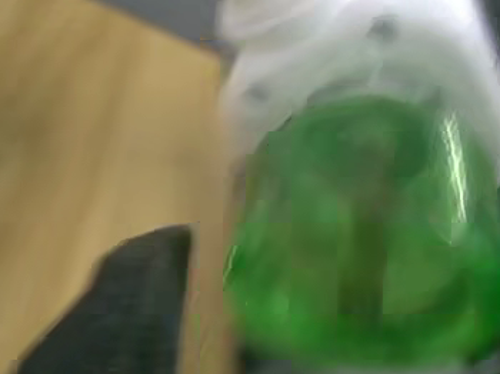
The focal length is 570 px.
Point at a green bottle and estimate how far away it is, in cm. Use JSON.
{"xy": [369, 257], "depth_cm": 7.7}
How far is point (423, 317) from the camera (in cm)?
7.9
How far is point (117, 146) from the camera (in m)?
0.406
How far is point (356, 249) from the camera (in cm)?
7.7
